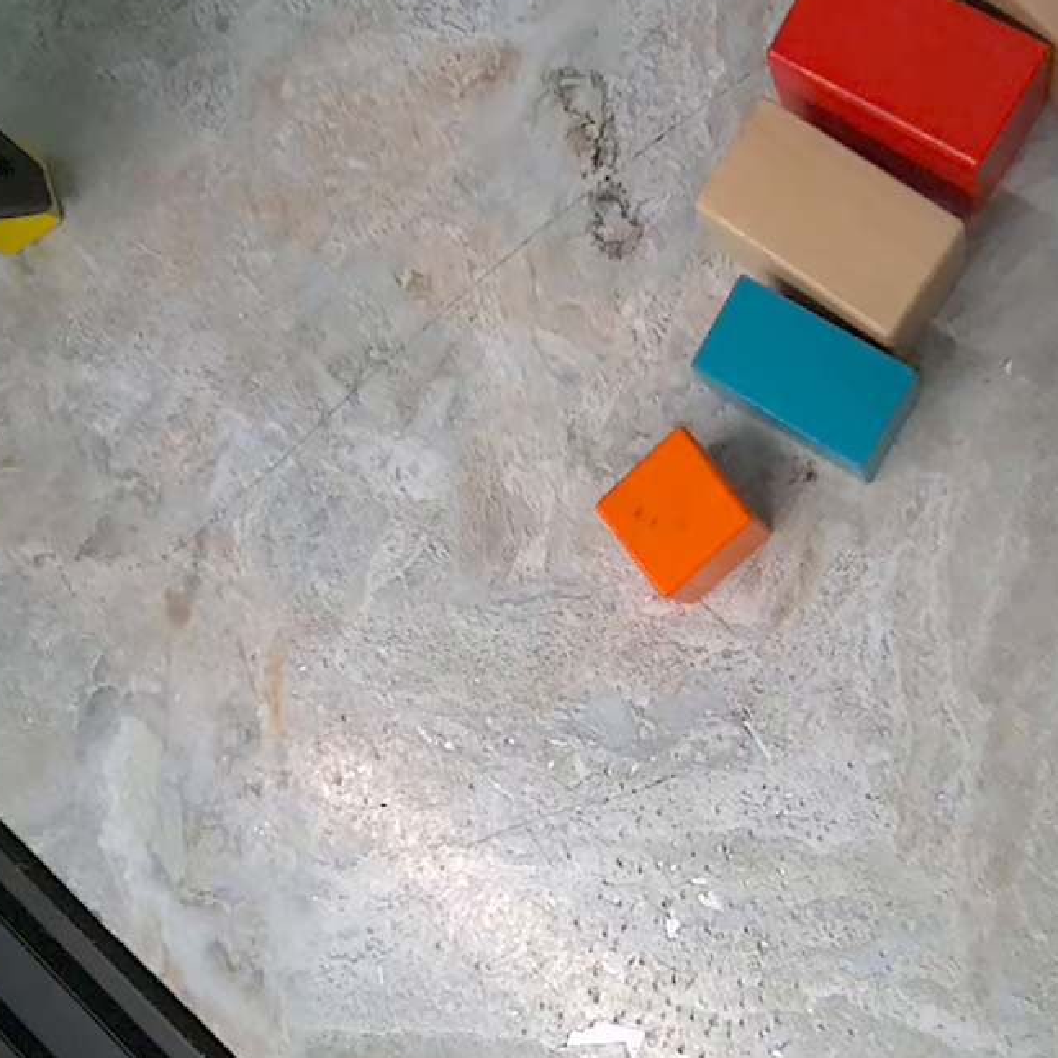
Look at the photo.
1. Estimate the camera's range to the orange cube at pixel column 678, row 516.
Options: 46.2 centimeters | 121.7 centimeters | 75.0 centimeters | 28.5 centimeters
28.5 centimeters
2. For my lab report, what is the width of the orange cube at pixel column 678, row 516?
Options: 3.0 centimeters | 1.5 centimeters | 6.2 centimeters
3.0 centimeters
